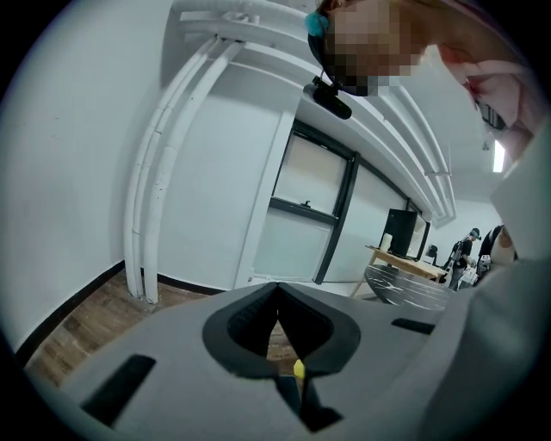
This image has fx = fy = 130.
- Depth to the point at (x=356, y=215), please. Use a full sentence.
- The image puts the point at (x=356, y=215) at a depth of 1.519 m.
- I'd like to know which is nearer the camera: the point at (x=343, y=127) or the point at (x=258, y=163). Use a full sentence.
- In this photo, of the point at (x=343, y=127) and the point at (x=258, y=163), the one closer to the camera is the point at (x=258, y=163).
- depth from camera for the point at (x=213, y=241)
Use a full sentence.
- The estimated depth of the point at (x=213, y=241) from the camera is 0.867 m.
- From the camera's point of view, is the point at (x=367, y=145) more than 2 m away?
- no
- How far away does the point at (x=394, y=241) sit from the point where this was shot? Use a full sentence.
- Relative to the camera, the point at (x=394, y=241) sits at a depth of 1.073 m.
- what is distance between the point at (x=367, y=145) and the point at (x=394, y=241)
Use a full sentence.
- The point at (x=367, y=145) and the point at (x=394, y=241) sit about 1.069 m from each other.
